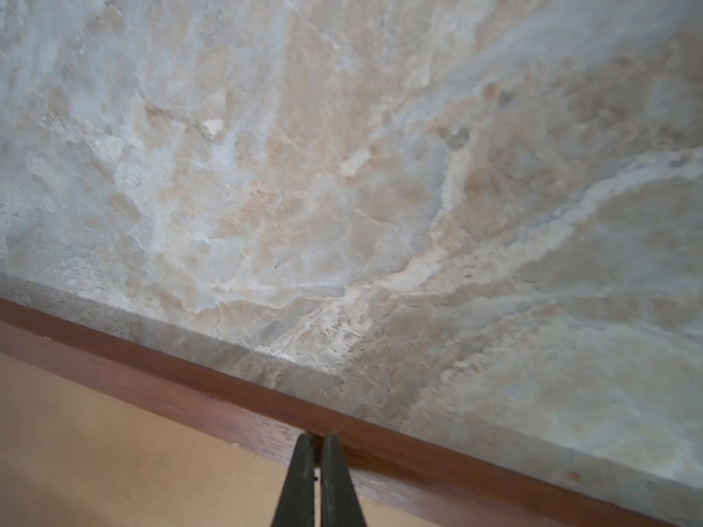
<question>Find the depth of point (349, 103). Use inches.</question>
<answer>Its depth is about 3.9 in.</answer>
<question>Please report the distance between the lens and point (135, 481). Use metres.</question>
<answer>Estimated at 0.120 m.</answer>
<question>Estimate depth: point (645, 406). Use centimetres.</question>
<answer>It's about 9.3 cm away.</answer>
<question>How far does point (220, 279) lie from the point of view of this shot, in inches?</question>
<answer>4.3 in or so.</answer>
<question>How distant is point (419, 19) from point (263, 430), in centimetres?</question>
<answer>That's roughly 13.2 cm.</answer>
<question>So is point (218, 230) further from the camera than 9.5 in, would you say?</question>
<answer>No.</answer>
